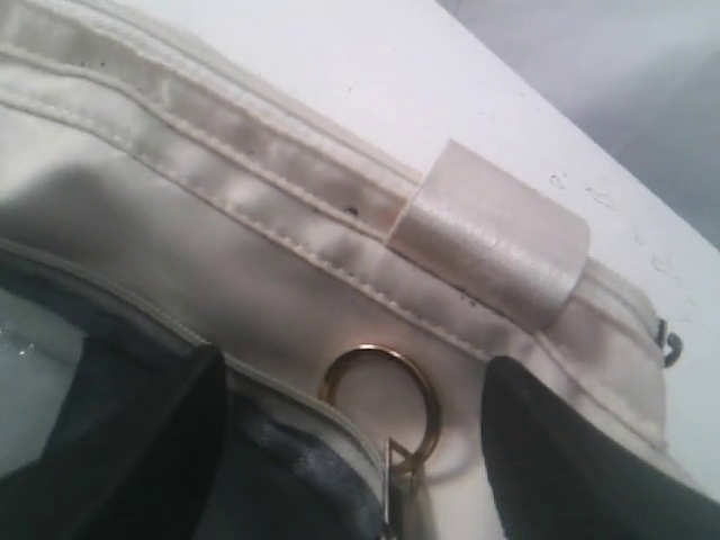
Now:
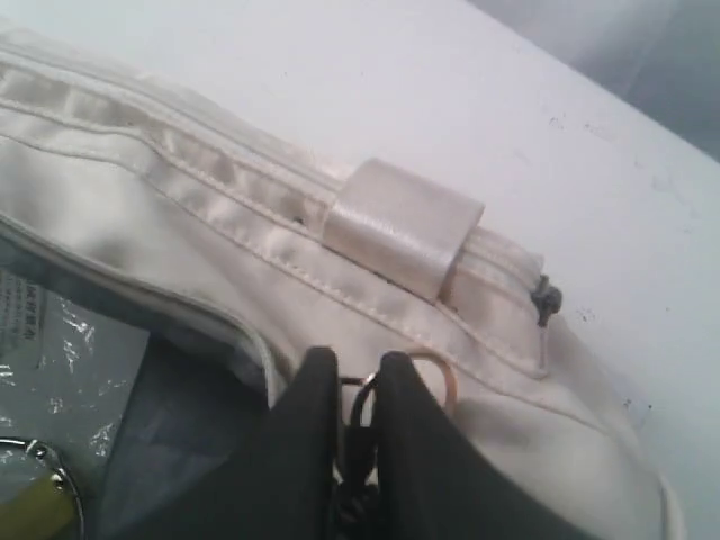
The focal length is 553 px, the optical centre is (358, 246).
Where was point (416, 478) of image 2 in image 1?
on the gripper
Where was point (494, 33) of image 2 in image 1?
[498, 72]
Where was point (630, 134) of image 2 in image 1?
[632, 205]
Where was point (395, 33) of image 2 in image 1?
[391, 52]
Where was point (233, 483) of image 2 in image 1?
on the gripper
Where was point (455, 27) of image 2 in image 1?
[457, 58]
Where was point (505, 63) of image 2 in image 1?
[508, 107]
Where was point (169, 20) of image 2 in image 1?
out of view
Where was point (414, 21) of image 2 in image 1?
[413, 44]
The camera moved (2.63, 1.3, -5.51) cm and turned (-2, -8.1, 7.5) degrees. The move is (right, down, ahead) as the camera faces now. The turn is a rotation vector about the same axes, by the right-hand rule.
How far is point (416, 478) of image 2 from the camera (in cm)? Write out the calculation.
Same point in image 1: it moves with the camera, so can't triangulate
Depth ≈ 7.2 cm
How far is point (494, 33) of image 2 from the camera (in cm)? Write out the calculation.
Same point in image 1: (498, 72)
Lens distortion: small
Without the rotation = (498, 72) rotated by (2, 8.1, -7.5) degrees = (560, 19)
Parallax in x = 560 − 494 = 66 px
Pixels from centre = 560 − 358 = 202 px
Depth = (focal length × move right − pixels from centre × move ahead) ÷ parallax = (553 × 2.63 − 202 × (-5.51)) ÷ 66 = (1454.39 − (-1113.02)) ÷ 66 = 2567.41 ÷ 66 = 38.9 cm
